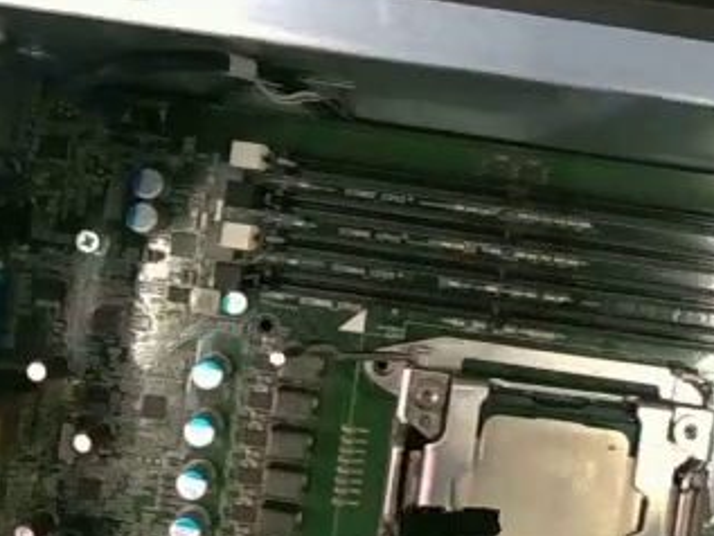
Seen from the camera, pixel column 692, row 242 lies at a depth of 23.5 cm.
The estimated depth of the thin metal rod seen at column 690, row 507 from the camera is 23.5 cm.
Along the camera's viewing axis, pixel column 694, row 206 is 23.4 cm out.
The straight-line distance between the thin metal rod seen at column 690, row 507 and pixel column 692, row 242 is 6.9 cm.
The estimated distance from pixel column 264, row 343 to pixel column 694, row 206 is 12.0 cm.
